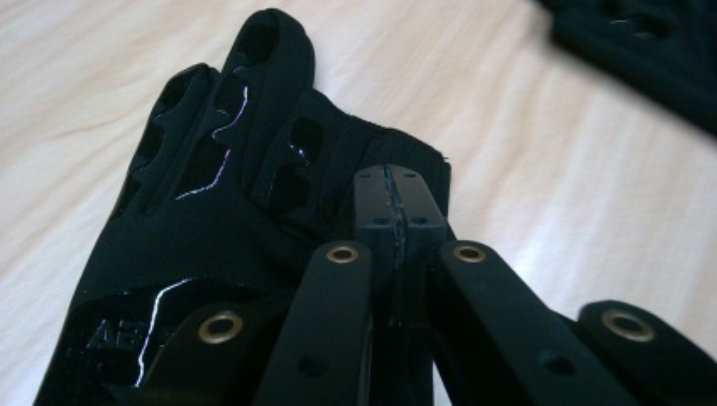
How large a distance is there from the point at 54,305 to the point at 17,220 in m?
0.03

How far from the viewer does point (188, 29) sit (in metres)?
0.14

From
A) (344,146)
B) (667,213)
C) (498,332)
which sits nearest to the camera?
(498,332)

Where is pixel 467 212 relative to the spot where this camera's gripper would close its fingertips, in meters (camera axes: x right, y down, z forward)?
(0.027, -0.003, 0.013)

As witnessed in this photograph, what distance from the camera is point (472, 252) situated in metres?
0.08

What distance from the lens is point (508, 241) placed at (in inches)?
4.82

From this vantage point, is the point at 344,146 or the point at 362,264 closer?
the point at 362,264

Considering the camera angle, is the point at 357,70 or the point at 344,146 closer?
the point at 344,146

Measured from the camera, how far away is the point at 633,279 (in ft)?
0.40

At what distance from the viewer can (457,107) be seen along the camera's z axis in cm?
14.2

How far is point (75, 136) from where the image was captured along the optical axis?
0.12 meters

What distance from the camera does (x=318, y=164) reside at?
10.7cm

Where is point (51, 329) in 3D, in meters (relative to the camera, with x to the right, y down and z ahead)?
(-0.080, 0.033, 0.095)

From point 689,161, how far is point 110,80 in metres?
0.22

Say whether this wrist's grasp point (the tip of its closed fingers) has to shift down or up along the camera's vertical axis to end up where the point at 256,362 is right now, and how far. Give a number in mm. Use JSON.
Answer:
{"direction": "down", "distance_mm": 19}

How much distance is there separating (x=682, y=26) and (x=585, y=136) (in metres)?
0.07

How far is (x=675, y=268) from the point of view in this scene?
0.410ft

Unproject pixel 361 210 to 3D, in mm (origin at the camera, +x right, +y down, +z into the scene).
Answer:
(1, 2, 87)

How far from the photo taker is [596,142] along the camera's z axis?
0.14 metres

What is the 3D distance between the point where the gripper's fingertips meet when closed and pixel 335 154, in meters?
0.03

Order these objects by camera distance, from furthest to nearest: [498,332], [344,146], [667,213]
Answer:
[667,213]
[344,146]
[498,332]

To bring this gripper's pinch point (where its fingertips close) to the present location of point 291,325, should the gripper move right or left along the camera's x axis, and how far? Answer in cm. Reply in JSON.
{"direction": "left", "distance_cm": 2.1}

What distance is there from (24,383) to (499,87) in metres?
0.17

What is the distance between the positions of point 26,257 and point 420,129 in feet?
0.43

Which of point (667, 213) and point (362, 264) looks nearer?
point (362, 264)

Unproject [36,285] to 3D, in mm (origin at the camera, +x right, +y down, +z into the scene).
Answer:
(-91, 24, 103)

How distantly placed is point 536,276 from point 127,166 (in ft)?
0.44
